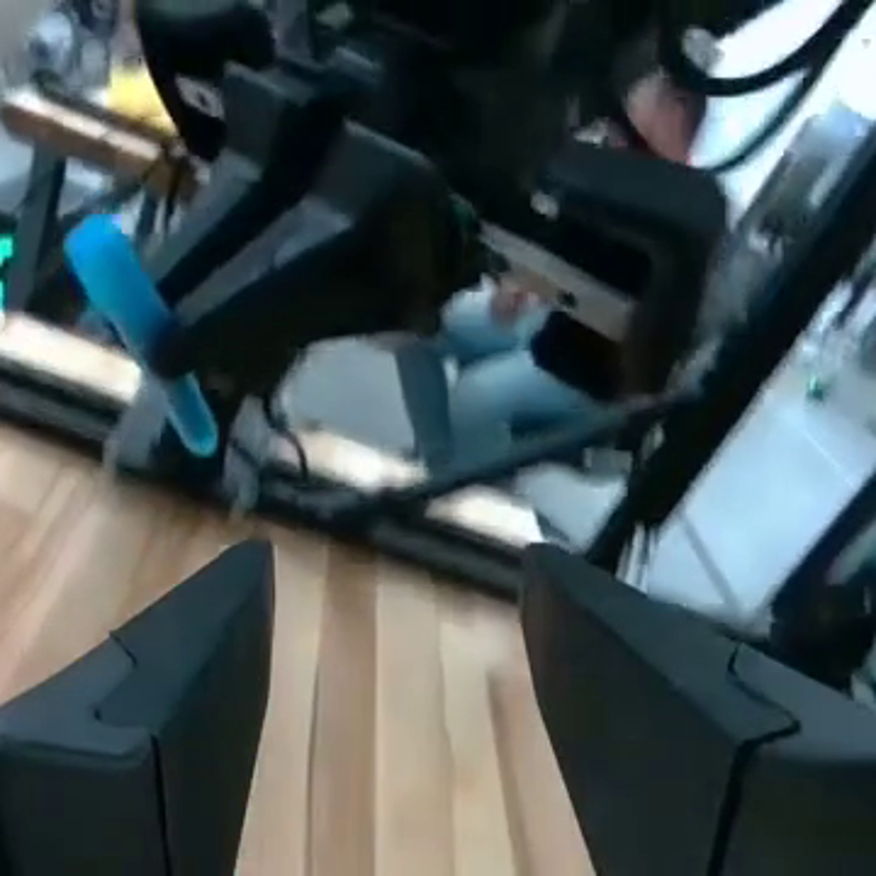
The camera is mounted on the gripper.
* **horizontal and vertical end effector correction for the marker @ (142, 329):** 5.6 cm left, 1.8 cm up
